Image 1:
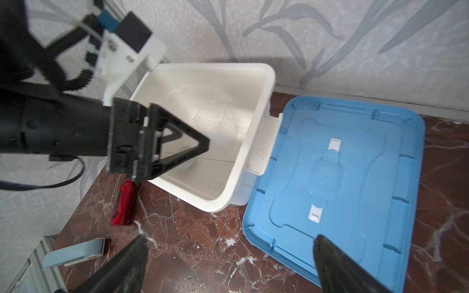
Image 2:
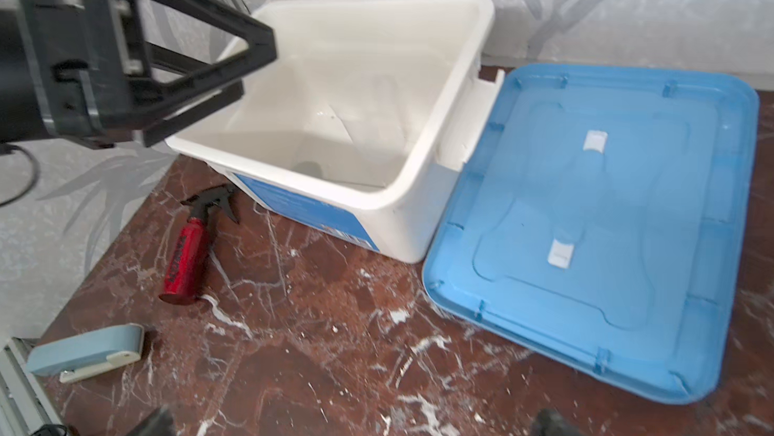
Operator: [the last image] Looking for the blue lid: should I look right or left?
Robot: right
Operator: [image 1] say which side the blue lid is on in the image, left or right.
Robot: right
